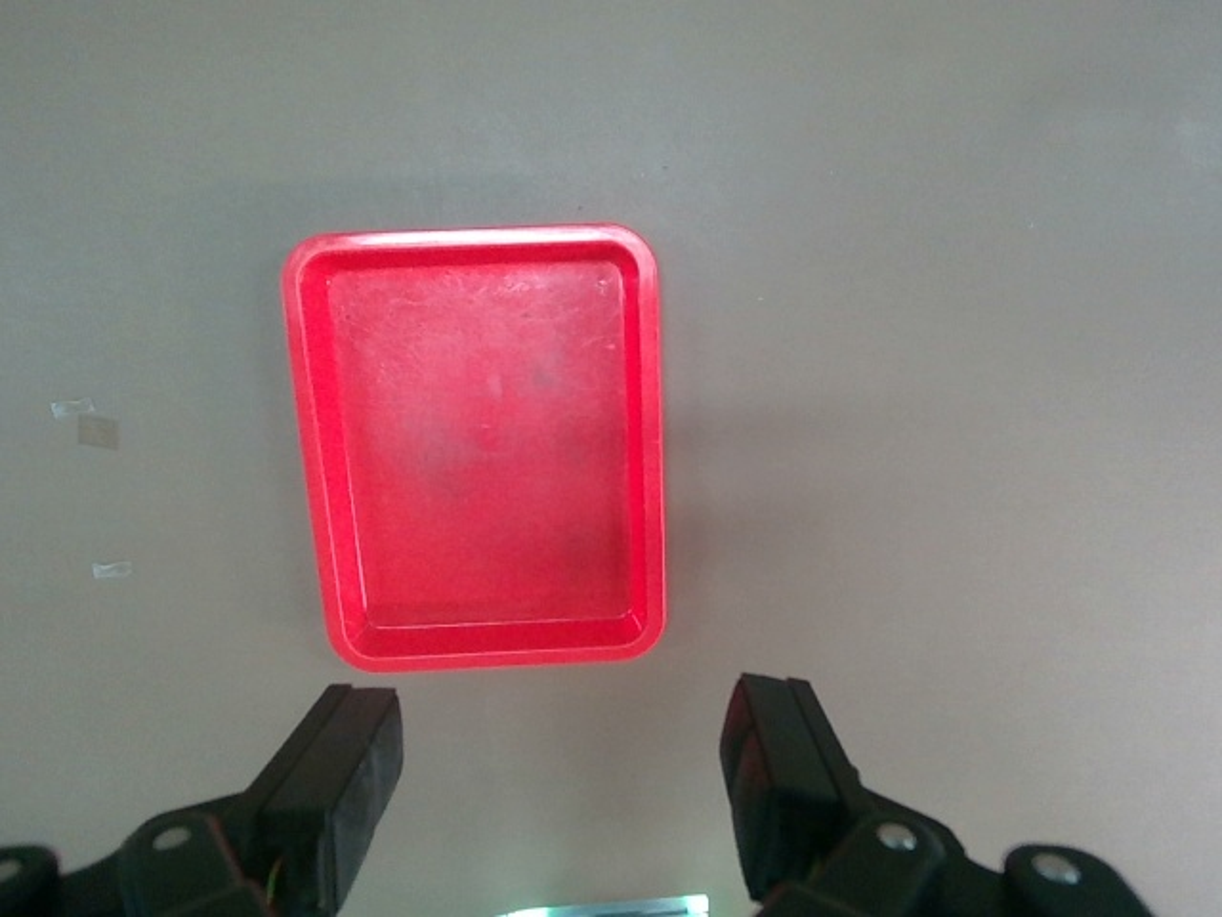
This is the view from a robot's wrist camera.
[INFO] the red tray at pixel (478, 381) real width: 26.1 centimeters
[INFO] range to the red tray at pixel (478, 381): 56.0 centimeters
